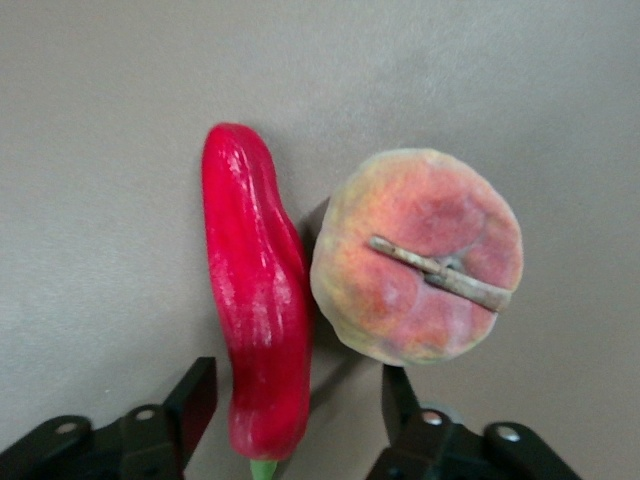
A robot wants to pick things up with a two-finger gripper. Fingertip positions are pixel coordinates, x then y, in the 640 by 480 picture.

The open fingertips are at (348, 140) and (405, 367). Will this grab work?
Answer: Yes

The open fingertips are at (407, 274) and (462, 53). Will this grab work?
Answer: No

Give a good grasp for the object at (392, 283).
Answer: [[359, 365], [433, 141]]

